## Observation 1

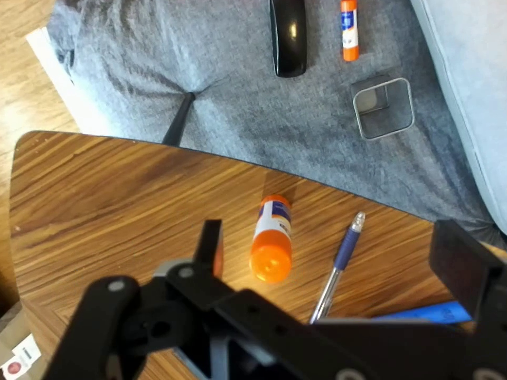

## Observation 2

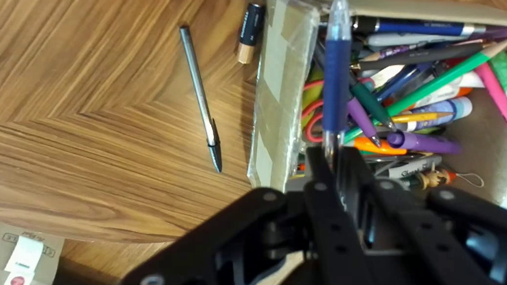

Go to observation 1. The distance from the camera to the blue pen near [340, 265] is 33.7 cm.
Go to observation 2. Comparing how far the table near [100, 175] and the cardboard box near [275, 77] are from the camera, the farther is the table.
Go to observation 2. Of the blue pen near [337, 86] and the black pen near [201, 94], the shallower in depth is the blue pen.
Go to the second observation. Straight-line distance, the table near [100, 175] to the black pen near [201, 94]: 12.4 cm.
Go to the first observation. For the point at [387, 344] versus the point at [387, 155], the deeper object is the point at [387, 155].
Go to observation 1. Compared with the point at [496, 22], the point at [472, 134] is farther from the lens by 10.0 cm.
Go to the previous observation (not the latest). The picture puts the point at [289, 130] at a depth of 77.6 cm.
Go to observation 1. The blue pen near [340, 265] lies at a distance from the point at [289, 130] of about 47.7 cm.
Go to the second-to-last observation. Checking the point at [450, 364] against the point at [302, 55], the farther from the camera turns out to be the point at [302, 55].
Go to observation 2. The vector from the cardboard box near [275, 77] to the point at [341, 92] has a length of 11.0 cm.
